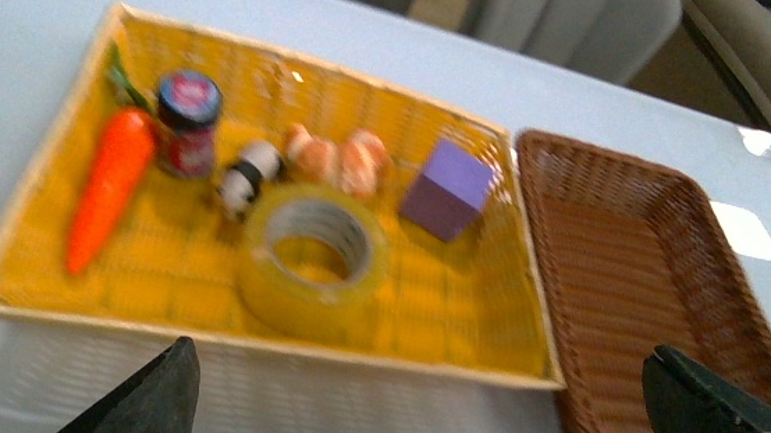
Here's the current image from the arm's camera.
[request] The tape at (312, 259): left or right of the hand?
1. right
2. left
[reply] 2. left
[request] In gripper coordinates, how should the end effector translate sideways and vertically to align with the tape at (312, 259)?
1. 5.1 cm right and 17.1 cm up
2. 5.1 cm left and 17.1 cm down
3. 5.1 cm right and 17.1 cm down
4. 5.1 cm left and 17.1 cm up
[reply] 2. 5.1 cm left and 17.1 cm down
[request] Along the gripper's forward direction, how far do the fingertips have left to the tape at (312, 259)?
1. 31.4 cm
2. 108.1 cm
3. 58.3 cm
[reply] 1. 31.4 cm
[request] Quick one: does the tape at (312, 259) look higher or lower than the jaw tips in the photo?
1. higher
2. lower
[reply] 1. higher
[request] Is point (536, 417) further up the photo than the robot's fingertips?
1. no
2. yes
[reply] 1. no
